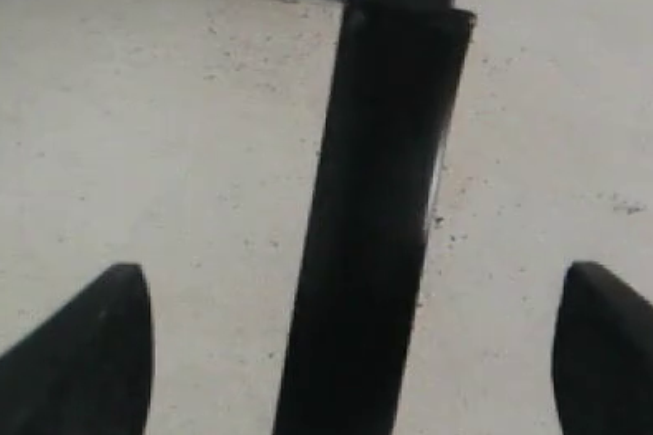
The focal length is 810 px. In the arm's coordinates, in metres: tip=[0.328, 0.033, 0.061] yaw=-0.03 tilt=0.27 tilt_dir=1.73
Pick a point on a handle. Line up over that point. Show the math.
Handle: at (371, 288)
Spot straight below the gripper: (355, 317)
Error right in the image ≈ 0.003 m
Error up in the image ≈ 0.011 m
Image right, in the arm's axes = (cos(yaw), sin(yaw)) = (cos(-0.03), sin(-0.03)) = (1.000, -0.030)
Image up, in the arm's axes = (-sin(yaw), cos(yaw)) = (0.030, 1.000)
Move = error right · image right + error up · image up = 0.003 · (1.000, -0.030) + 0.011 · (0.030, 1.000) = (0.003, 0.011) m
Goal = tip + move = (0.328, 0.033) + (0.003, 0.011) = (0.331, 0.044) m
Length of the move = √(0.003² + 0.011²) = 0.011 m
Lined up before moving (within 0.02 m)? 0.011 < 0.02, so yes
